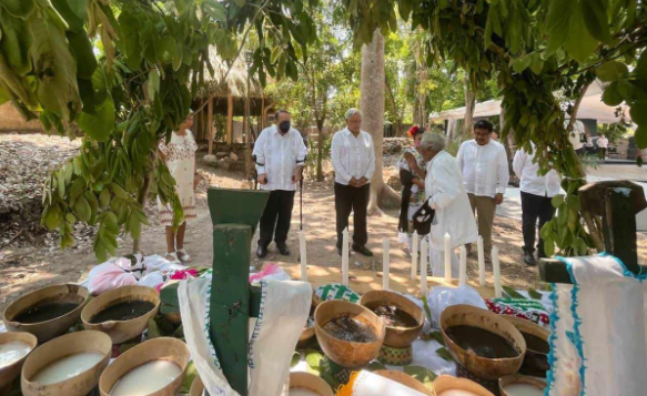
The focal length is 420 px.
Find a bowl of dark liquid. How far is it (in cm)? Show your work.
Position in the image: (483, 342)
Endpoints: (441, 314), (519, 366)
Apparent span = sqrt((519 - 441)^2 + (366 - 314)^2) = 94 px
Real span ≈ 19.2 cm
Distance = focal length * real span / apparent span = 420 * 19.2 / 94 = 85.8 cm
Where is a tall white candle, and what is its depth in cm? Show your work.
Position in the image: (424, 265)
Endpoints: (423, 295), (425, 235)
Apparent span = sqrt((425 - 423)^2 + (295 - 235)^2) = 60 px
Real span ≈ 17.6 cm
Distance = focal length * real span / apparent span = 420 * 17.6 / 60 = 123.2 cm
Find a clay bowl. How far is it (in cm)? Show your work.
Position in the image: (47, 298)
Endpoints: (6, 324), (89, 296)
Apparent span = sqrt((89 - 6)^2 + (324 - 296)^2) = 88 px
Real span ≈ 19.7 cm
Distance = focal length * real span / apparent span = 420 * 19.7 / 88 = 94.0 cm
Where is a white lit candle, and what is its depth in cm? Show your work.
Position in the image: (345, 257)
Endpoints: (344, 285), (345, 229)
Apparent span = sqrt((345 - 344)^2 + (285 - 229)^2) = 56 px
Real span ≈ 16.6 cm
Distance = focal length * real span / apparent span = 420 * 16.6 / 56 = 124.5 cm
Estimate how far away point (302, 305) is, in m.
0.599
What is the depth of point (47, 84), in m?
0.425
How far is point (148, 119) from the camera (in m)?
0.789
